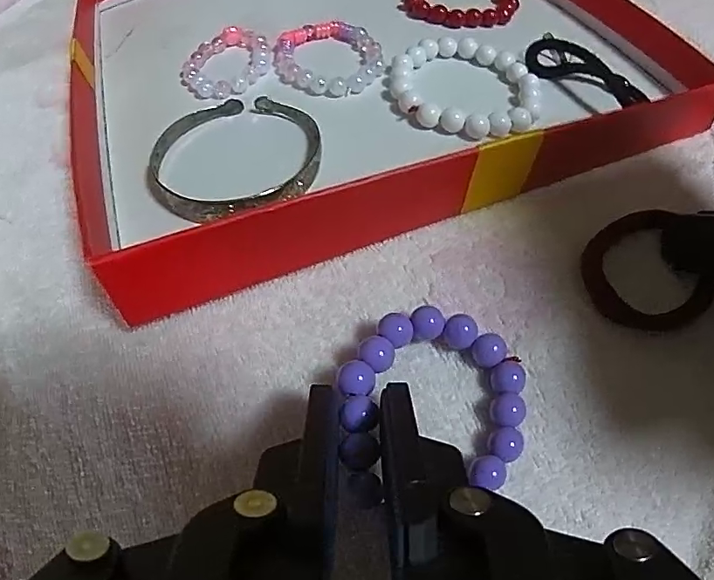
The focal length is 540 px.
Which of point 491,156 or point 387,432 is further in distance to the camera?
point 491,156

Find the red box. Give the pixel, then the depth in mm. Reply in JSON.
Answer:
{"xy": [317, 231], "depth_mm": 152}

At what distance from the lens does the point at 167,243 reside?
13.1 cm

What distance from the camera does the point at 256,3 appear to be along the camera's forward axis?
26.7 centimetres

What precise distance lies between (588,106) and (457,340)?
13.7 centimetres

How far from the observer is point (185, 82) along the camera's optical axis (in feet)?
0.719

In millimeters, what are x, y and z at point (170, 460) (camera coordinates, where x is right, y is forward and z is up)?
(-50, 133, -46)

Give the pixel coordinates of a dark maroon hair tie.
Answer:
[643,320]

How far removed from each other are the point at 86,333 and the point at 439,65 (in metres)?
0.181

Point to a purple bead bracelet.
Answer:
[504, 405]

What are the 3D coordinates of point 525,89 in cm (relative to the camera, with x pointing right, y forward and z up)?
(7.0, 20.4, 8.2)

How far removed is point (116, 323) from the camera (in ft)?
0.520

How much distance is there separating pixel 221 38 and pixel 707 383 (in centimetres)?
25.0

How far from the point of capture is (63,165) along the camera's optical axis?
0.679 ft

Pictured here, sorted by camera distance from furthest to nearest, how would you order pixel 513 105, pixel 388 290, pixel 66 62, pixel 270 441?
pixel 66 62 > pixel 513 105 > pixel 388 290 > pixel 270 441

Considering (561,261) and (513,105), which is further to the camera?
(513,105)

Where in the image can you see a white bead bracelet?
[413,72]

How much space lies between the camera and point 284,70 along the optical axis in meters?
0.217

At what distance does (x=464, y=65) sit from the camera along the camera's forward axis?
0.223 meters

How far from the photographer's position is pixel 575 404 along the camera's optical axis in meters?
0.138

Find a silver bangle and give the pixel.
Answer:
[221, 211]

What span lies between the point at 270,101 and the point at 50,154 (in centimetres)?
10.8

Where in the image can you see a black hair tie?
(560,59)
